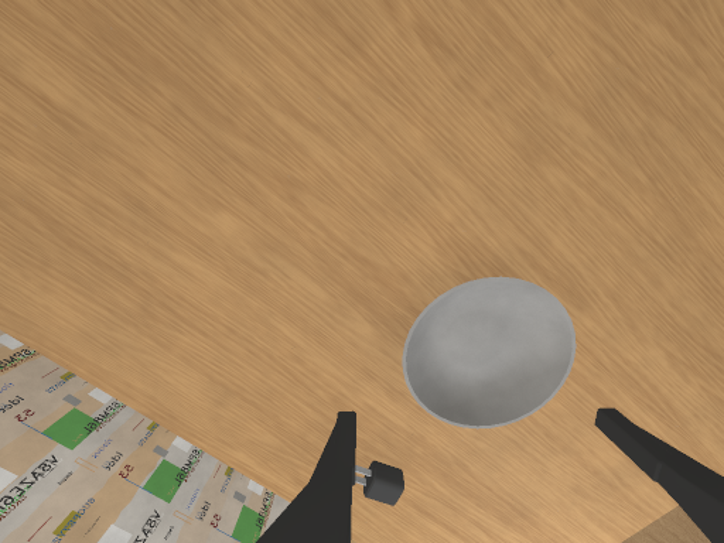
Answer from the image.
Prompt: The bowl at (488, 352) from the charger at (381, 482), distance? Measure in millimetres.
Response: 164 millimeters

Prompt: In terms of distance to the camera, which is greater: the surface at (177, 27) or the bowl at (488, 352)?
Response: the bowl at (488, 352)

Prompt: Depth to the charger at (381, 482), please. Measure in millimetres.
Response: 284 millimeters

Prompt: The surface at (545, 116) nearer to the lens than the surface at (651, 299)?
Response: yes

Prompt: In this picture, how far from the camera is the surface at (498, 296)? Measure in millimetres.
Response: 245 millimeters

Prompt: Estimate the camera's range to the surface at (450, 17). Measure in millimetres.
Response: 199 millimeters

Prompt: Could you estimate how far the surface at (560, 337) is from the camera? Measure in millimetres.
Response: 238 millimeters

